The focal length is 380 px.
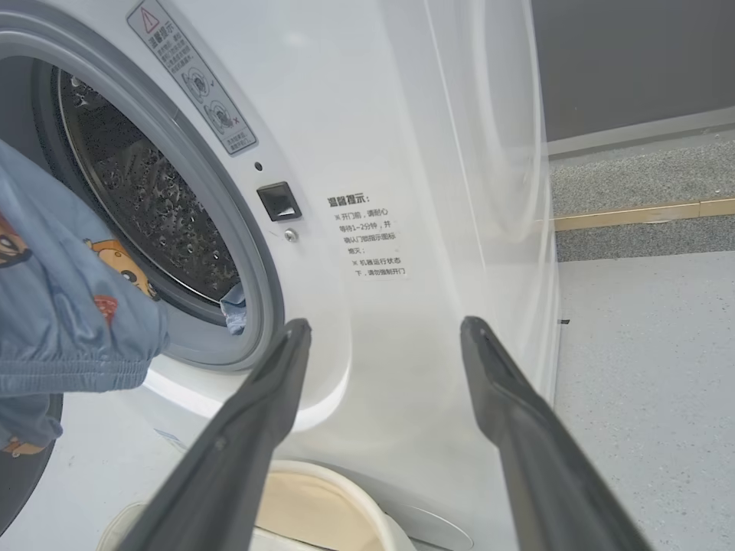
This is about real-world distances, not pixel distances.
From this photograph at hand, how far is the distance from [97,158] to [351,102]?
0.45m

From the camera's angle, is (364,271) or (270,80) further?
(364,271)

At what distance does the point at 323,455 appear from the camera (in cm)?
38.0

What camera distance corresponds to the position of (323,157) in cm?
17.3

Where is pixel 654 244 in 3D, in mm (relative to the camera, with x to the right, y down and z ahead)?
(582, -63, 727)

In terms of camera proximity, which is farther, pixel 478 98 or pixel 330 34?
pixel 478 98

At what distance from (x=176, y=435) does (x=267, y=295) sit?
0.45 meters

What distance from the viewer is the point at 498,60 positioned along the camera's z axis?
27.5 cm

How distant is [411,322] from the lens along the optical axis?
213mm

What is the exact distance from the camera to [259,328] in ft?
1.05

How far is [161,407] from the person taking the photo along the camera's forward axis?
52.6 centimetres

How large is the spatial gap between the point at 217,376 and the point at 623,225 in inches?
30.53

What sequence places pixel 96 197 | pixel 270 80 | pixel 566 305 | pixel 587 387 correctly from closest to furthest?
pixel 270 80 < pixel 96 197 < pixel 587 387 < pixel 566 305

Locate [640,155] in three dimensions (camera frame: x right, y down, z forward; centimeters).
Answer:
(63.5, -28.0, 83.2)

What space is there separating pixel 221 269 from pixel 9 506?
36.3cm

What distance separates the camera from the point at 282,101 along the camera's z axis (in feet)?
0.54

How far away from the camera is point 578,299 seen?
2.364ft

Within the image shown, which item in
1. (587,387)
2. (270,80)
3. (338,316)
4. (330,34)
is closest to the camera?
(330,34)

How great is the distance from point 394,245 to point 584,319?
63.3 centimetres

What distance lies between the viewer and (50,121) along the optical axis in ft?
1.26

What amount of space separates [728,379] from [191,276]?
30.08 inches

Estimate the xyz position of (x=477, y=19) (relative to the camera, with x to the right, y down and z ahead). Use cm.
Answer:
(6.9, -16.2, 23.1)

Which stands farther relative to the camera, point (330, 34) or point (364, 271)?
point (364, 271)
